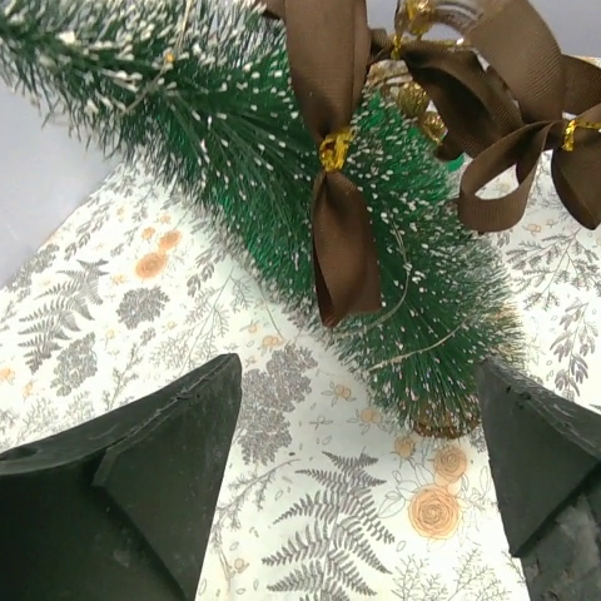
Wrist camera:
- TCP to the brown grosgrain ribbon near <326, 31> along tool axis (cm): 6
